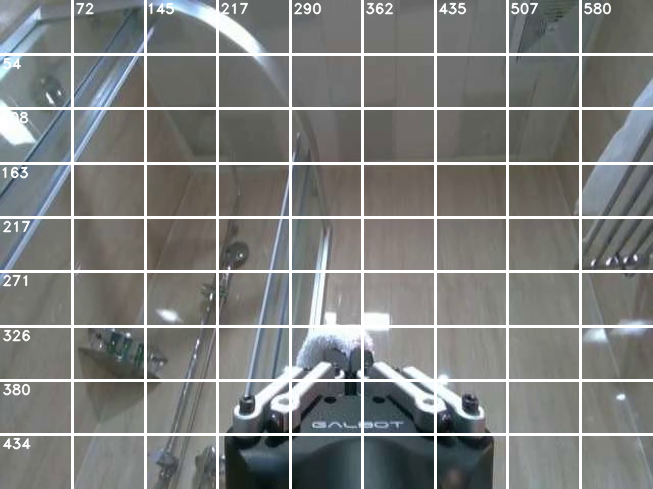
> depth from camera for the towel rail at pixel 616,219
around 2.9 feet
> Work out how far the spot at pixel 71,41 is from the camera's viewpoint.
around 3.8 feet
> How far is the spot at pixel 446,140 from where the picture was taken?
around 5.4 feet
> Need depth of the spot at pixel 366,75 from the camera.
around 4.9 feet
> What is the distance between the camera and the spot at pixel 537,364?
around 3.9 feet
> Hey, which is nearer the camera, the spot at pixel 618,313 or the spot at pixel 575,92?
the spot at pixel 618,313
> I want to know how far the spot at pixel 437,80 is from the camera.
around 4.8 feet
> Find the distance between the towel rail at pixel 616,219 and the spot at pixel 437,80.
around 2.7 feet
